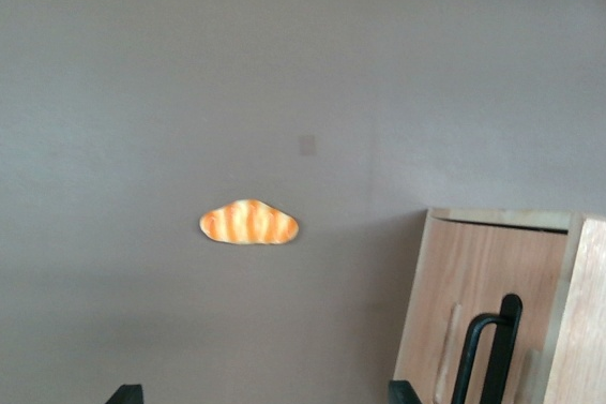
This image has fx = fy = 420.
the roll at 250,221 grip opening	61 mm
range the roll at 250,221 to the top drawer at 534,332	365 mm
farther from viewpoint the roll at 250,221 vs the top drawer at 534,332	the roll
